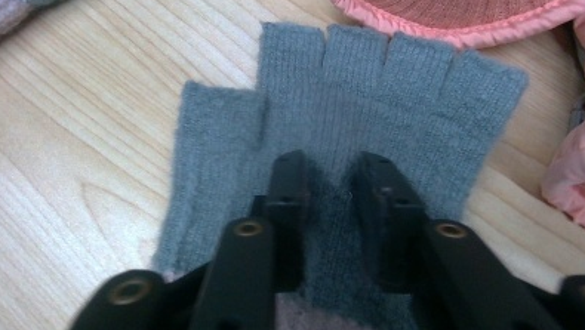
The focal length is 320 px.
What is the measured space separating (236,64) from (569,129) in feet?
0.441

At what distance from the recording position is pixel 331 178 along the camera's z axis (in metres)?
0.096

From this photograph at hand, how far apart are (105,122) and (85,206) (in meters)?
0.033

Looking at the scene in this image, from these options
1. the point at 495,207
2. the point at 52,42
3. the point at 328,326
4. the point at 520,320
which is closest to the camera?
the point at 520,320

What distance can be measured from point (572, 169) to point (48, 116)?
0.178 m

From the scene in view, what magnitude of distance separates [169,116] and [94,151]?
3.0cm

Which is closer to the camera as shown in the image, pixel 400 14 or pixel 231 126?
pixel 231 126

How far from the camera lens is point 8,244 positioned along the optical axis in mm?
111

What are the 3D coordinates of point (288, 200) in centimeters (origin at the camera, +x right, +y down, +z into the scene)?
(-0.1, 0.8, 7.1)

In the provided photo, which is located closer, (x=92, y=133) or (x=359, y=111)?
(x=359, y=111)

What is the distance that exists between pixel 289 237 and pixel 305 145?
3.5cm

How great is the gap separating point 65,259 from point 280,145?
0.083 m

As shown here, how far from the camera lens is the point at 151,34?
0.449 feet

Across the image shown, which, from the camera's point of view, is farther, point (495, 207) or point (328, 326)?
point (495, 207)

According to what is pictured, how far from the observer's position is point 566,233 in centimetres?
11.2

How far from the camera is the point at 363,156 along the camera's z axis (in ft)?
0.310

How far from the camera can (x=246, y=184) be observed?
0.310 ft

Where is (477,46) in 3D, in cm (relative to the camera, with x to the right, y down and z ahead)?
(7.2, -4.6, 12.3)

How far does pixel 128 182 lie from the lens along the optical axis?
0.118 meters

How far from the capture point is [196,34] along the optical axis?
0.137 meters

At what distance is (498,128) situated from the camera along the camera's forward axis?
0.096 meters

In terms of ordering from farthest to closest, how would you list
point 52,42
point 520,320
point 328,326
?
1. point 52,42
2. point 328,326
3. point 520,320

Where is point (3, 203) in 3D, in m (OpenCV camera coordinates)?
(-0.102, 0.014, 0.115)
